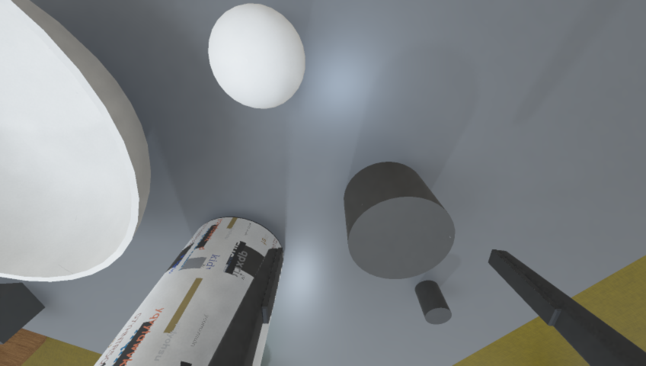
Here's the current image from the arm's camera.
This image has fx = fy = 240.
- L/R offset from the fingertips to the cap seen at (433, 303): right by 47 millimeters
- L/R offset from the fingertips to the bowl seen at (63, 153): left by 186 millimeters
- L/R offset from the fingertips to the can seen at (196, 299): left by 88 millimeters
- L/R offset from the fingertips to the ball seen at (257, 56): left by 56 millimeters
- L/R offset from the fingertips to the cylinder seen at (395, 222): right by 3 millimeters
- L/R offset from the fingertips to pixel (298, 14): left by 44 millimeters
- depth at pixel (628, 101): 128 millimeters
